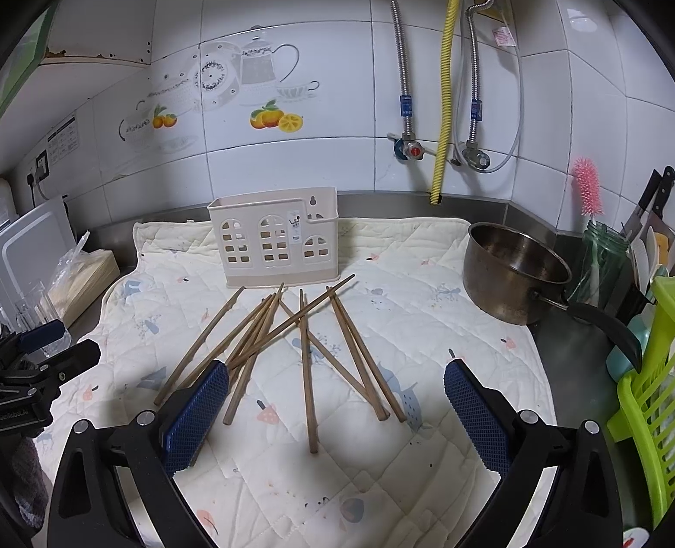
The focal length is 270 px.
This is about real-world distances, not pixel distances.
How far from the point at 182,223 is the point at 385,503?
22.13 inches

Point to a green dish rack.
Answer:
[651, 391]

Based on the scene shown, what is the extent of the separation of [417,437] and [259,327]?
0.769 ft

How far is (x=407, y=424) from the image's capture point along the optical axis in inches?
8.49

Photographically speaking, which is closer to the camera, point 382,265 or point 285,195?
point 285,195

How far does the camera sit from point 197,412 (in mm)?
73

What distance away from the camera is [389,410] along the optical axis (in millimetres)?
231

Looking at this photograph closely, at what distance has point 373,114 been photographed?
1.400 feet

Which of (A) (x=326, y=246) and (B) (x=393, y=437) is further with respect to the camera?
(A) (x=326, y=246)

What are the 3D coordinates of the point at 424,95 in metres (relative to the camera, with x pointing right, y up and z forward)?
(0.164, 0.339, 0.401)

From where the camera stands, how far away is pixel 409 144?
0.393 metres

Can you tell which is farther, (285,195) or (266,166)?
(266,166)

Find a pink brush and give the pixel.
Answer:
(588, 188)

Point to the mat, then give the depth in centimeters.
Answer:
[421,426], 21.3 centimeters

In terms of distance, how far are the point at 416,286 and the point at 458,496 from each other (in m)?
0.317

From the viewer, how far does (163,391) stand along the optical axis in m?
0.240

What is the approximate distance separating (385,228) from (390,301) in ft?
0.579

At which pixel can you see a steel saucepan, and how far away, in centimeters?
[512,270], 28.6 centimeters

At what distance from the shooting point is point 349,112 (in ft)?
1.392

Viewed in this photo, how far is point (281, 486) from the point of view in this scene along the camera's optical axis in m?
0.164

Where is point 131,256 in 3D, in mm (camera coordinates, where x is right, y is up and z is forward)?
(-518, 52, 521)
